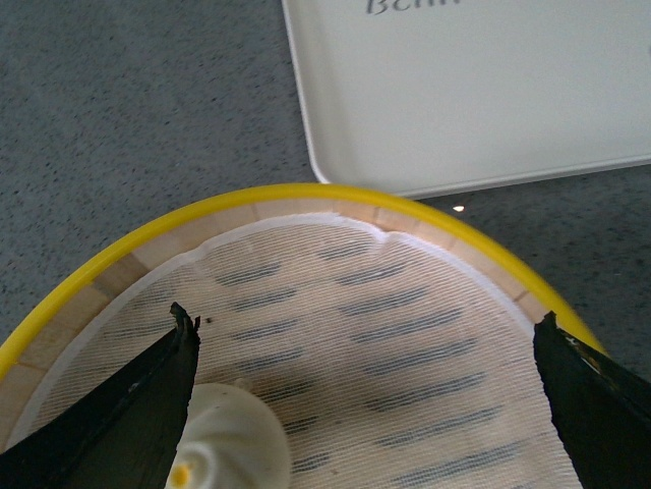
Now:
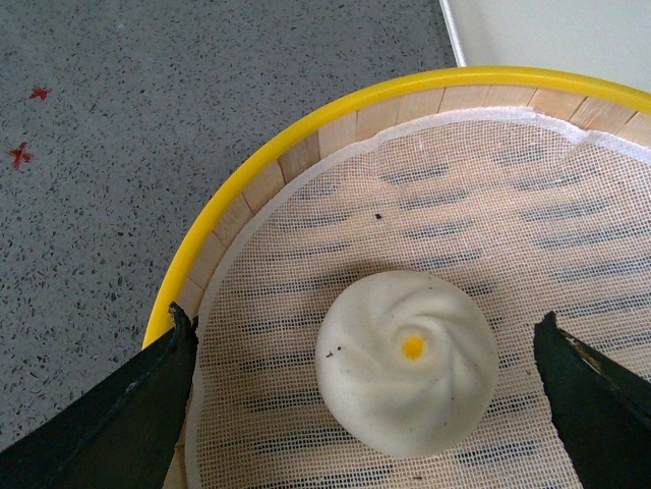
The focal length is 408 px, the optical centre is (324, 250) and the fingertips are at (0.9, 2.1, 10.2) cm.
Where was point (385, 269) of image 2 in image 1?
[210, 374]
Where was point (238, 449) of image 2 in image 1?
out of view
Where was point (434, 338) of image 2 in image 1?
[203, 464]
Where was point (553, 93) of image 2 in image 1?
[350, 203]
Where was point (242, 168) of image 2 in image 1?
[51, 297]
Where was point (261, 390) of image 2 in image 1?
out of view
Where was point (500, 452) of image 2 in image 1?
out of view
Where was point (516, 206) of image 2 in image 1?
[337, 302]
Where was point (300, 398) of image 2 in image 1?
out of view
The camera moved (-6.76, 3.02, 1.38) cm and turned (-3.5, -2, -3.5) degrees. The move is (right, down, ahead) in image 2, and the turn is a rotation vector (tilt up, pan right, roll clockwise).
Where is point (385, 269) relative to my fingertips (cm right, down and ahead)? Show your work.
In image 1: (210, 374)
Lens distortion: small
With the camera's turn undone = (210, 374) rotated by (3.5, 2, 3.5) degrees = (220, 340)
Shift in x = 220 - 385 = -165 px
Pixels from centre = 220 - 324 = -104 px
Depth = (focal length * move right - pixels from centre * move ahead) / shift = (408 * (-6.76) - (-104) * 1.38) / (-165) = (-2758.08 - (-143.52)) / (-165) = -2614.56 / (-165) = 15.8 cm
Right of the camera = (x - centre x) * depth / focal length = (385 - 324) * 15.8 / 408 = 2.4 cm
Down from the camera = (y - centre y) * depth / focal length = (269 - 250) * 15.8 / 408 = 0.7 cm
Offset = (right, down, depth) - fingertips = (2.4, 0.7, 15.8) - (0.9, 2.1, 10.2) = (1.5, -1.4, 5.6) cm
Between the fingers? no
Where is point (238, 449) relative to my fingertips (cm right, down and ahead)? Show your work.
In image 1: out of view, so can't triangulate
Depth: about 13.2 cm
Right of the camera = (x - centre x) * depth / focal length = (238 - 324) * 13.2 / 408 = -2.8 cm
Down from the camera = (y - centre y) * depth / focal length = (449 - 250) * 13.2 / 408 = 6.4 cm
Offset = (right, down, depth) - fingertips = (-2.8, 6.4, 13.2) - (0.9, 2.1, 10.2) = (-3.7, 4.3, 3.0) cm
Between the fingers? no
